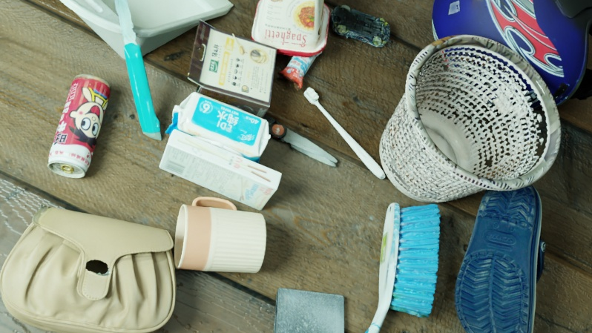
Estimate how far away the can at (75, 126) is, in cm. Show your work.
Opposite edges: (95, 76), (63, 176)
True size parallel to the image plane ≈ 14.1 cm
Size in the image = sqrt((95 - 63)^2 + (176 - 76)^2) = 105 px
Focal length ≈ 680 px
Depth = focal length * true size / size in the image = 680 * 14.1 / 105 = 91.3 cm
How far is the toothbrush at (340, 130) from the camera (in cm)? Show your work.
Opposite edges: (306, 88), (383, 179)
True size parallel to the image plane ≈ 18.1 cm
Size in the image = sqrt((383 - 306)^2 + (179 - 88)^2) = 119 px
Depth = focal length * true size / size in the image = 680 * 18.1 / 119 = 103.4 cm
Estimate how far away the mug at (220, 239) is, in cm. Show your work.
Opposite edges: (175, 234), (266, 234)
True size parallel to the image plane ≈ 12.0 cm
Size in the image = 266 - 175 = 91 px
Depth = focal length * true size / size in the image = 680 * 12.0 / 91 = 89.7 cm
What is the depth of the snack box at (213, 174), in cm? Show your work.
Opposite edges: (164, 148), (274, 194)
True size parallel to the image plane ≈ 16.1 cm
Size in the image = sqrt((274 - 164)^2 + (194 - 148)^2) = 119 px
Depth = focal length * true size / size in the image = 680 * 16.1 / 119 = 92.0 cm
